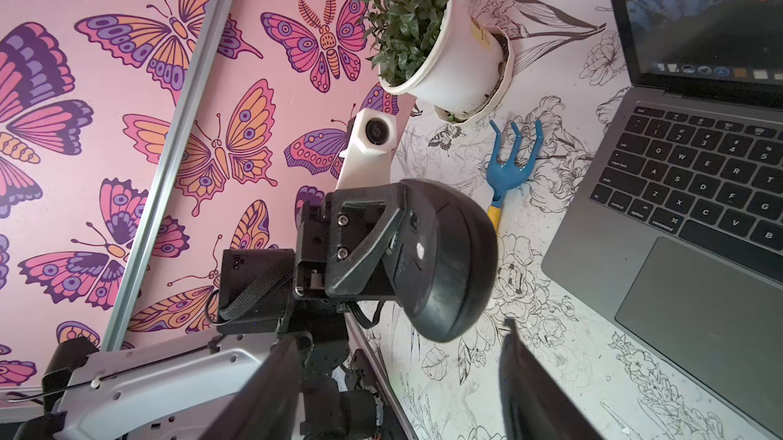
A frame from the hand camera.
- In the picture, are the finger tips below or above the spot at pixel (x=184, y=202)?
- Below.
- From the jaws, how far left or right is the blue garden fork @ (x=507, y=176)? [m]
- Right by 0.149 metres.
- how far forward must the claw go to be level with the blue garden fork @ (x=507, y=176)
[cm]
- Approximately 33.1 centimetres.
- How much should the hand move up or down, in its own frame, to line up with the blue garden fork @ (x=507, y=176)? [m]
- Down by 0.114 metres.
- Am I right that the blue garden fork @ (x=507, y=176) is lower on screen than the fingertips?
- No.
